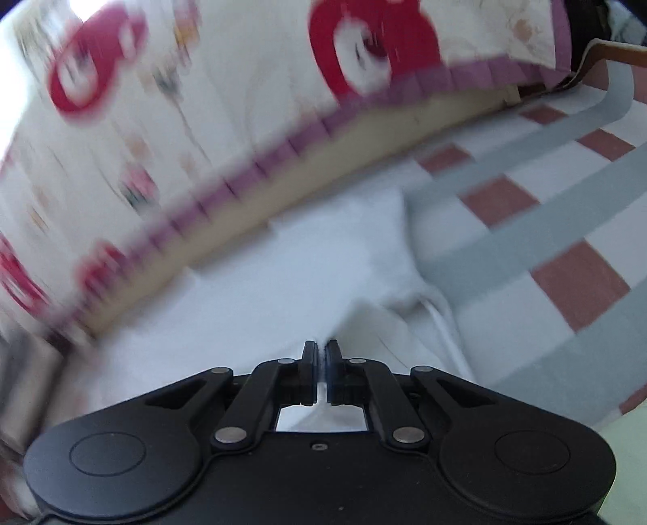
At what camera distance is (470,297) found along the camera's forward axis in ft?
0.713

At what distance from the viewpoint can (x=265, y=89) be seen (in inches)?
14.14

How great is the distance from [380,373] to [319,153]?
0.406 meters

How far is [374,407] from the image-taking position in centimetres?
7.0

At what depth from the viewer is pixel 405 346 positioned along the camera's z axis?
0.192 m

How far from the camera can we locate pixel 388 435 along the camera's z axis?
0.183ft

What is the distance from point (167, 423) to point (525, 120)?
20.68 inches

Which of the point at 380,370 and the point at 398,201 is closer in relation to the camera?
the point at 380,370

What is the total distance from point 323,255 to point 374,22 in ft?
1.096

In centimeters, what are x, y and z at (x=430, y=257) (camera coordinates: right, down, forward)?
(10.3, -2.0, 26.9)

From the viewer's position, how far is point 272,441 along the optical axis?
0.185 ft

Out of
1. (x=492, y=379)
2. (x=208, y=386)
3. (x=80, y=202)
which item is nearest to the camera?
(x=208, y=386)

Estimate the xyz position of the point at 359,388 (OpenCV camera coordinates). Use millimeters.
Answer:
(12, 36, 92)

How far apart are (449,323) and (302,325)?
0.428 ft

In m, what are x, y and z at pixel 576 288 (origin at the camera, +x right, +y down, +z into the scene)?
(0.192, 0.008, 0.164)

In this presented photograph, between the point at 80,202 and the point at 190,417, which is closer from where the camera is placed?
the point at 190,417

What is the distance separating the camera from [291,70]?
345 millimetres

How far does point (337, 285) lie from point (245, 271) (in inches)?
7.20

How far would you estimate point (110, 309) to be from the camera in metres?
0.578

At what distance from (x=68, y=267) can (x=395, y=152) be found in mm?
701

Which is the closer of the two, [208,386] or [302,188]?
[208,386]

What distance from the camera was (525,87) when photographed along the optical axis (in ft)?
1.173

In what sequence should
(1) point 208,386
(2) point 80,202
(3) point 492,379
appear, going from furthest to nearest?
(2) point 80,202
(3) point 492,379
(1) point 208,386
